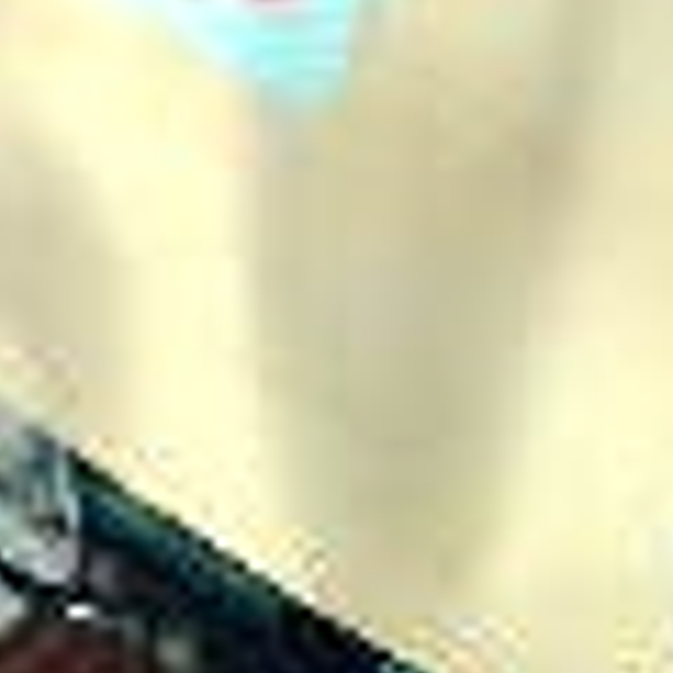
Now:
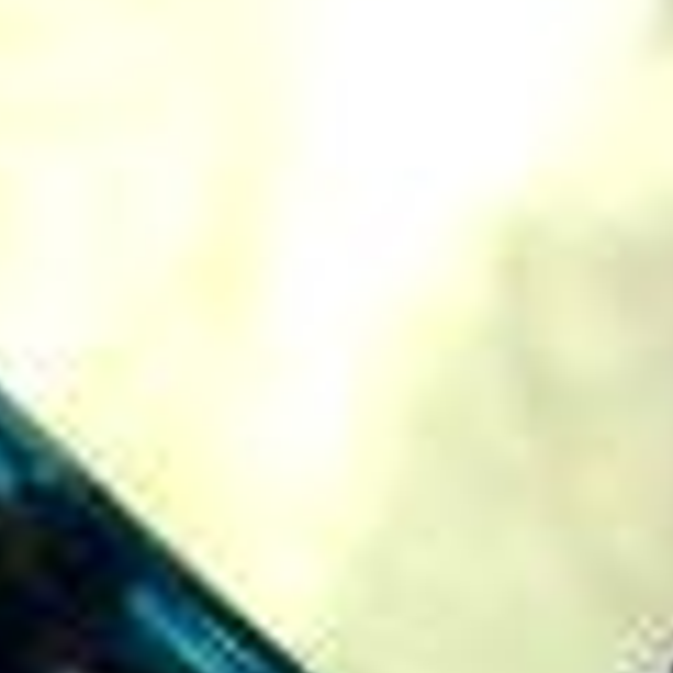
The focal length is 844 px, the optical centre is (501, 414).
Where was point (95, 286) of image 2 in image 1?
[372, 559]
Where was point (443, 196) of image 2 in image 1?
[576, 543]
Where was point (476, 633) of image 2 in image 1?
out of view
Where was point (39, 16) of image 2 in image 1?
[297, 420]
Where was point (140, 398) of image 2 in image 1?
[412, 613]
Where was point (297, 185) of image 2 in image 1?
[495, 530]
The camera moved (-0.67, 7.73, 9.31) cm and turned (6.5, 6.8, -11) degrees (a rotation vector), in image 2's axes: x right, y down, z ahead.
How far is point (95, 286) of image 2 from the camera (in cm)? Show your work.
In image 1: (372, 559)
Lens distortion: too large to triangulate
Depth ≈ 12.9 cm
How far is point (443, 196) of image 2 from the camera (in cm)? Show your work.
In image 1: (576, 543)
Lens distortion: small
Corrected for the turn = (576, 543) rotated by (-6.5, -6.8, 11) degrees = (441, 645)
Shift in y = 645 - 196 = 449 px
Pixels from centre = 645 - 414 = 231 px
Depth = (focal length × move down - pixels from centre × move ahead) / shift = (844 × 7.73 - 231 × 9.31) / 449 = (6524.12 - 2150.61) / 449 = 4373.51 / 449 = 9.7 cm
